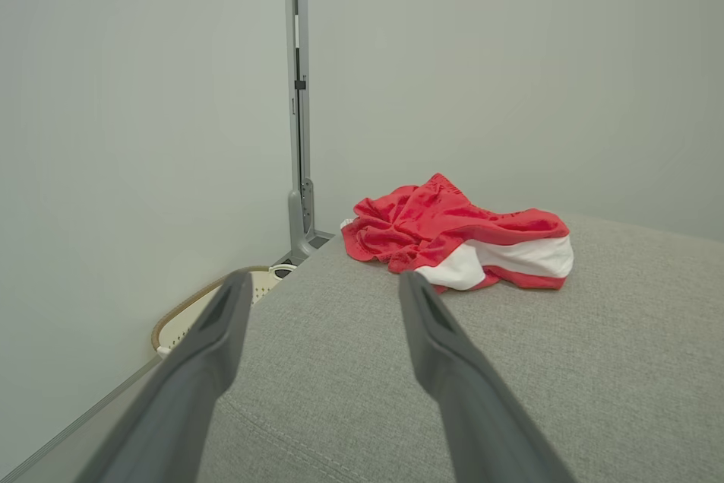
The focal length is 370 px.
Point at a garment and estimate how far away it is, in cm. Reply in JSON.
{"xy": [418, 229], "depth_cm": 42.3}
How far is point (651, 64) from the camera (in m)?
0.600
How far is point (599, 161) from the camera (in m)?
0.699
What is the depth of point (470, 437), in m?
0.067
